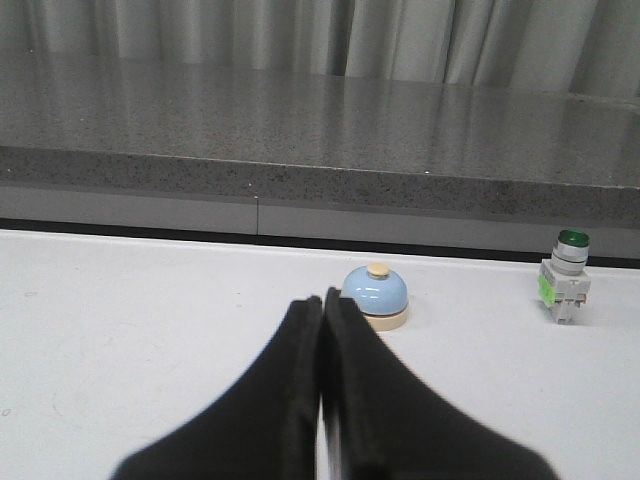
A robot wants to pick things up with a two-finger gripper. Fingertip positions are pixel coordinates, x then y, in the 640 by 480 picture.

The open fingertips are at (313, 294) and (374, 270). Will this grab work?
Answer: No

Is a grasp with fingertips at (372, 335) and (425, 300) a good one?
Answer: No

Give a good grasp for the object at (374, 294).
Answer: [[329, 294], [420, 308]]

